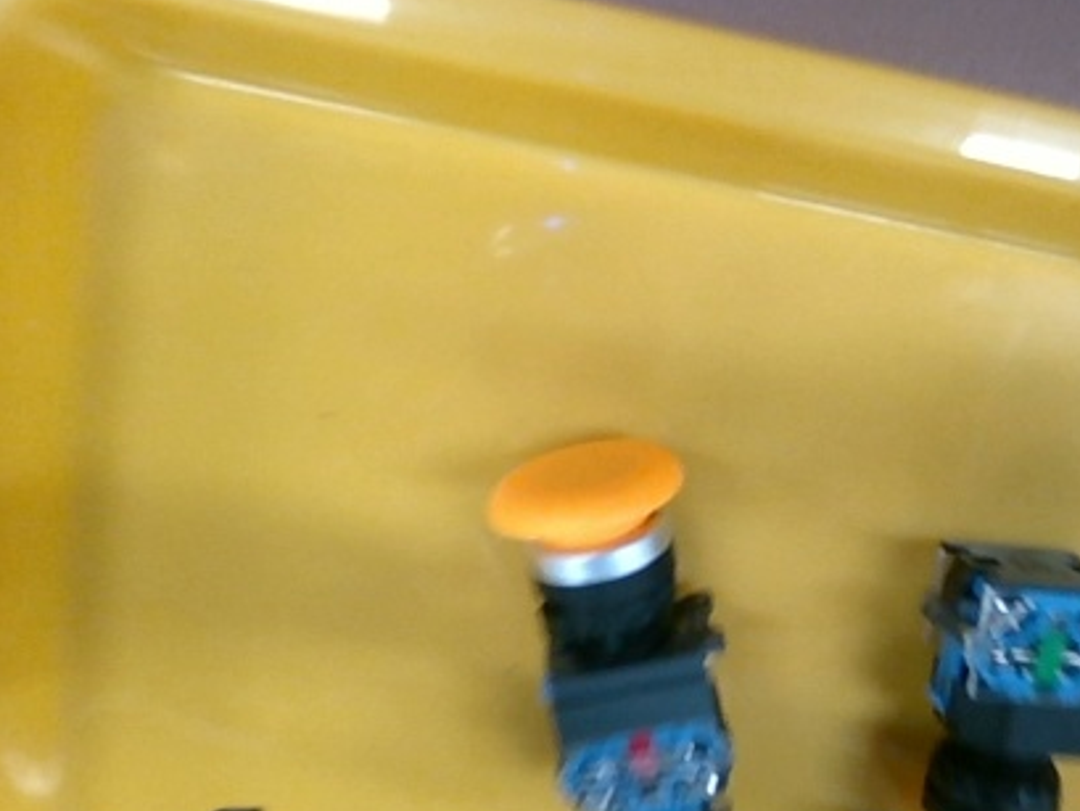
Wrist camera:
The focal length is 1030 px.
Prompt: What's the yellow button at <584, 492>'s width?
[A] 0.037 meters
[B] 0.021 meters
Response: A

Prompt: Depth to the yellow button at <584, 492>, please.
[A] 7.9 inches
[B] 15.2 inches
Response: A

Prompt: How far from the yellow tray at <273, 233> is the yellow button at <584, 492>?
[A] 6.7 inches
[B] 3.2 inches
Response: B

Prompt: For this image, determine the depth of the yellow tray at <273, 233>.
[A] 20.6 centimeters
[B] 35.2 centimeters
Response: A

